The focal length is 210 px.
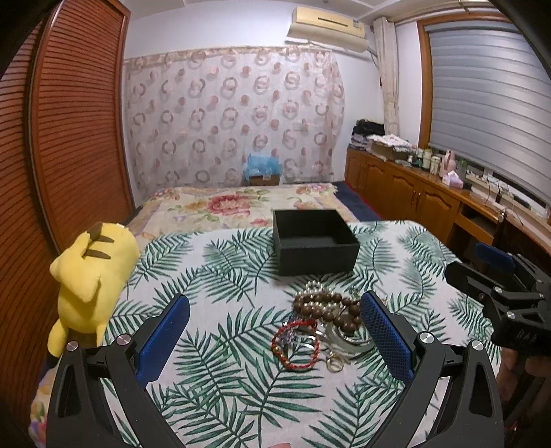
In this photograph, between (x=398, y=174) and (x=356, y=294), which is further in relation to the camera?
(x=398, y=174)

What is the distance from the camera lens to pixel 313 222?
1.389ft

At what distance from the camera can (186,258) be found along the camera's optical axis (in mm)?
365

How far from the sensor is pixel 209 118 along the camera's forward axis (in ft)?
5.89

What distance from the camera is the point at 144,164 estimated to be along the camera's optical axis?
1.85 meters

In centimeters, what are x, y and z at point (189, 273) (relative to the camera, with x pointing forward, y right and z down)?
(33.2, -14.4, 6.5)

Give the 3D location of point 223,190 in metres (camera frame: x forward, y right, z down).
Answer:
(1.454, -0.366, -0.316)

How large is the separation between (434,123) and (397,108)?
471 mm

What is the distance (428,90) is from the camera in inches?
49.61

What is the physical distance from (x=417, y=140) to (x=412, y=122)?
19.9cm

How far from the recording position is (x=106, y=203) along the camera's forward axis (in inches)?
33.44

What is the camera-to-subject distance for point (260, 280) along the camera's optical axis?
0.33 meters

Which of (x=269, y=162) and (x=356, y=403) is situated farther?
(x=269, y=162)

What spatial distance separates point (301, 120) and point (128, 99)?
1857mm

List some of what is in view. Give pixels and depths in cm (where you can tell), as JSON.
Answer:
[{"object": "red bracelet", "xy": [295, 344]}, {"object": "open black box", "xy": [315, 241]}, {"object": "leaf-print cloth", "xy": [220, 365], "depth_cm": 20.1}, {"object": "yellow plush", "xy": [90, 272]}]

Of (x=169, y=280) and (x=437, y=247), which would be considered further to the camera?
(x=437, y=247)

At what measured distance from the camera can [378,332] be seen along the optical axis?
8.5 cm

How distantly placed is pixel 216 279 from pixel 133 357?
0.27 metres
